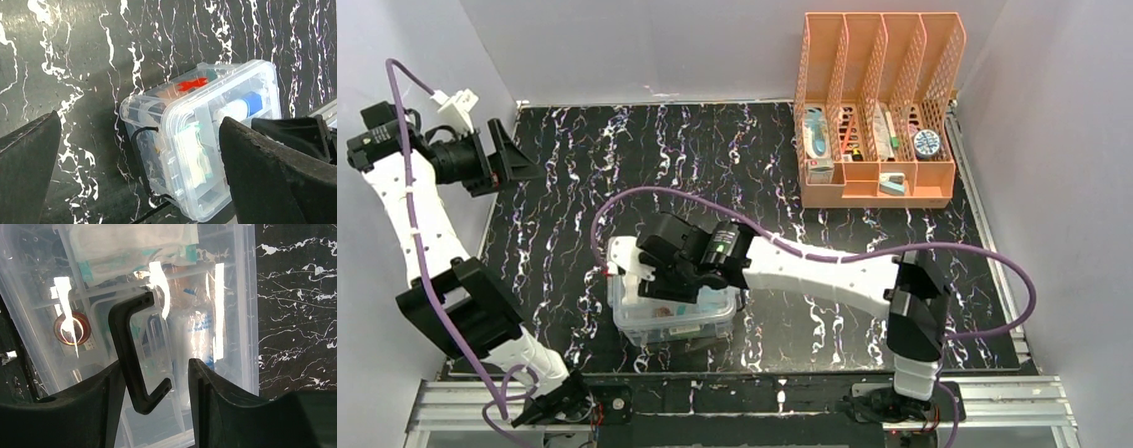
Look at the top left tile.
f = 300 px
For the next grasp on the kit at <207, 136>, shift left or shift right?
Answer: right
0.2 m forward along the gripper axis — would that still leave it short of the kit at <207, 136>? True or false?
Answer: false
